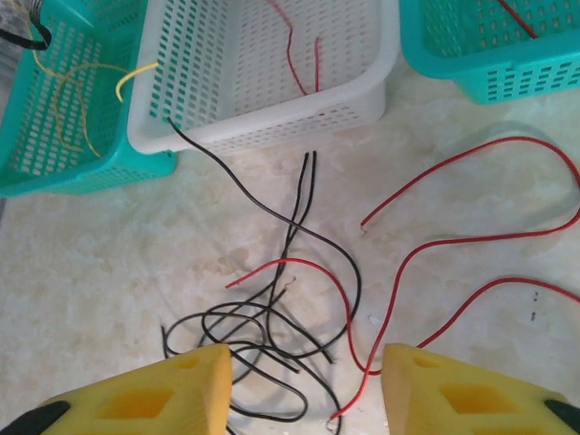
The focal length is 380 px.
Suppose two copies of the teal basket at (460, 35) slid sideways at the same speed in opposite directions. Which way, right or left, is the one that exits the photo last going?
(A) right
(B) left
Answer: B
When the teal basket at (460, 35) is dragged toward the photo's centre, which side of it trails, right or left?
(A) right
(B) left
Answer: A
